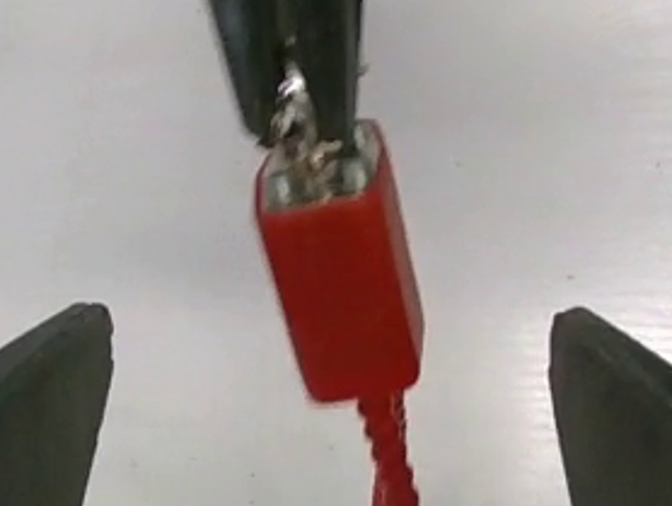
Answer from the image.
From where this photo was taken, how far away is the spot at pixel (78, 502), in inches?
5.5
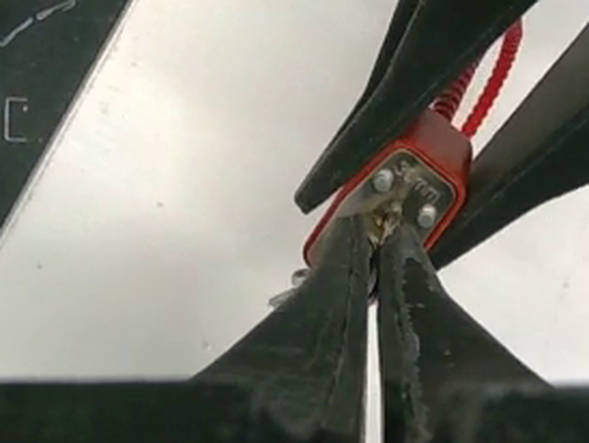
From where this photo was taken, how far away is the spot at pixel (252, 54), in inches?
10.8
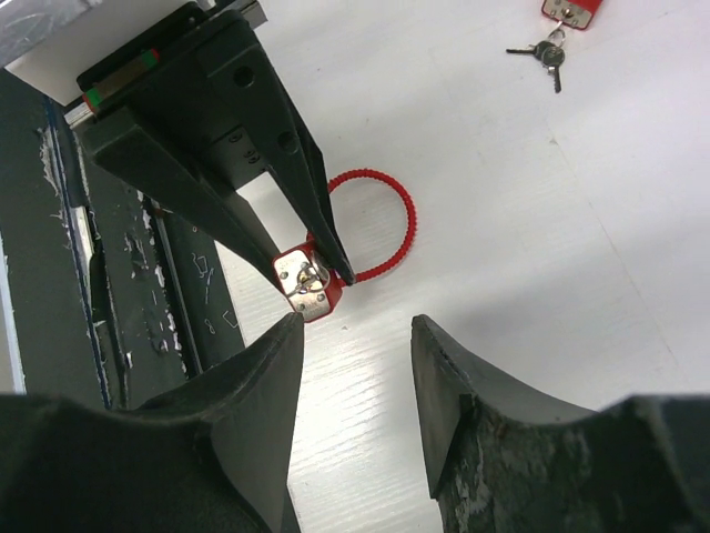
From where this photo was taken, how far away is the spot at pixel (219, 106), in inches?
6.7
